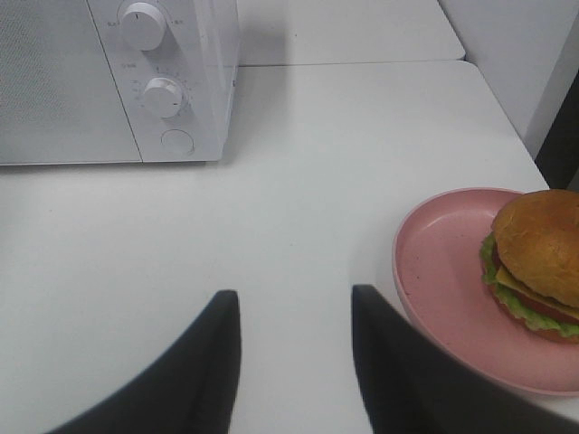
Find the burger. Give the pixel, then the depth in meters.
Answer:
(537, 262), 0.328 meters

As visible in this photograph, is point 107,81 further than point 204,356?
Yes

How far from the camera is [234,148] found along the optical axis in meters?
0.563

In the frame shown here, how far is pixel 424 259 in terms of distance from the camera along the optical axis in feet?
1.397

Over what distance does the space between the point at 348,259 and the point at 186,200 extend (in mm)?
192

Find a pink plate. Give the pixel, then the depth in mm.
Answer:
[444,271], 416 mm

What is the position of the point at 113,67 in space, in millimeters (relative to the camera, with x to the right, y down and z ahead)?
(-168, -127, 434)

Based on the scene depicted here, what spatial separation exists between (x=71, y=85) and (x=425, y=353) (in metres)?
0.458

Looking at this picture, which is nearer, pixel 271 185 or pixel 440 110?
pixel 271 185

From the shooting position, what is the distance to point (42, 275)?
43.7cm

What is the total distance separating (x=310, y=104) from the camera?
2.057ft

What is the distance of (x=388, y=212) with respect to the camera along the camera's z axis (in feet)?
1.587

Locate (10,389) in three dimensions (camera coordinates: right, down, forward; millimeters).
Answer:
(-221, 150, 362)

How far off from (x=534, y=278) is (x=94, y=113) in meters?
0.431

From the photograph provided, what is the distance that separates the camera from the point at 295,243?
0.457 m

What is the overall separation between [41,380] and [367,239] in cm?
31.1

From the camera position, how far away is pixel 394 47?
0.727 m

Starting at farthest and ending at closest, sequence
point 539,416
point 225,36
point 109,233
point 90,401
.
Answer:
point 225,36 → point 109,233 → point 90,401 → point 539,416

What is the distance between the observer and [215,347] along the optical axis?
88 mm
